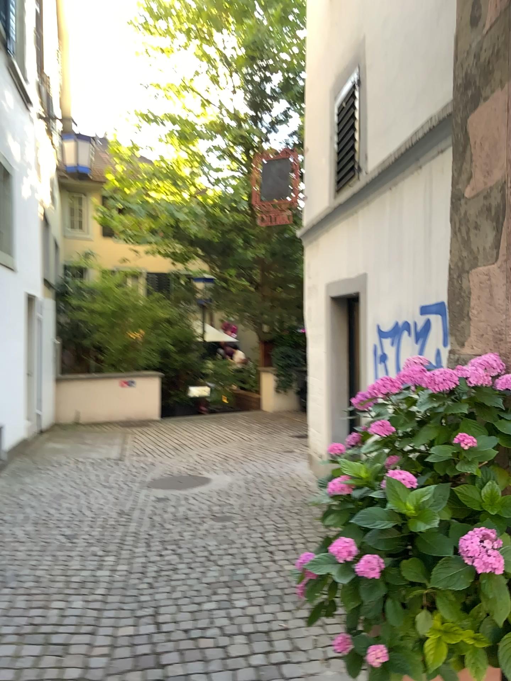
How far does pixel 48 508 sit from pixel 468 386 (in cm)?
414

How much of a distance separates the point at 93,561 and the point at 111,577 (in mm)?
312

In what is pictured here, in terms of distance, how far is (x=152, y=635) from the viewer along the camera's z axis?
2734mm

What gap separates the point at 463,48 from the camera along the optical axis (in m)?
2.27

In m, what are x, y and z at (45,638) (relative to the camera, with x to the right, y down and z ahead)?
(-1.00, 1.45, 2.71)

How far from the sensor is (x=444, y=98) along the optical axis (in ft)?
10.3

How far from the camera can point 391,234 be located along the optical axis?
4.14 meters

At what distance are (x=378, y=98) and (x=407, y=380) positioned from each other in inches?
133

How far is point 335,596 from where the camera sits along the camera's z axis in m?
1.84

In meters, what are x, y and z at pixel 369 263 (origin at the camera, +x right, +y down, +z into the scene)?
(0.95, -0.57, 4.68)

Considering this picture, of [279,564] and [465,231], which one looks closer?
[465,231]

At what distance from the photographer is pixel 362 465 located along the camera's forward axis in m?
1.93

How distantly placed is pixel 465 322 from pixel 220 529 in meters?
2.77

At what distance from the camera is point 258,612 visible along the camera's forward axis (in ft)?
9.59

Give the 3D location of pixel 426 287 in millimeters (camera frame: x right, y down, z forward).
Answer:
(1053, -281, 3492)

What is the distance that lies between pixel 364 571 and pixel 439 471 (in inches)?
15.1

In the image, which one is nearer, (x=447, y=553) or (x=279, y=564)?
(x=447, y=553)

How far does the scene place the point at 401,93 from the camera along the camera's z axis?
12.9ft

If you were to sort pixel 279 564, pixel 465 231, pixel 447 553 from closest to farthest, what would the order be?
1. pixel 447 553
2. pixel 465 231
3. pixel 279 564

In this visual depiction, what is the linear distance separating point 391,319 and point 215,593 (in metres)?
2.20

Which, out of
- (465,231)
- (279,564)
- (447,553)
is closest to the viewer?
(447,553)

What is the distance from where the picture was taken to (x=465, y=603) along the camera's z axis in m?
1.62
